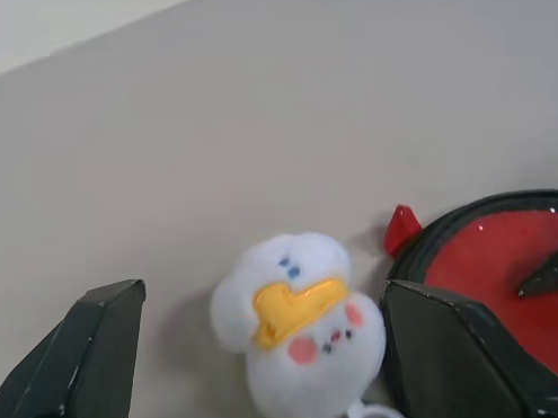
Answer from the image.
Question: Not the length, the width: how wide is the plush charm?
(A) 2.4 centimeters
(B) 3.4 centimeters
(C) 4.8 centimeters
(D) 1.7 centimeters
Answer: C

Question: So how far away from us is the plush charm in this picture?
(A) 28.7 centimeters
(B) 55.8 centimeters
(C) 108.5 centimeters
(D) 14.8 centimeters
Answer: D

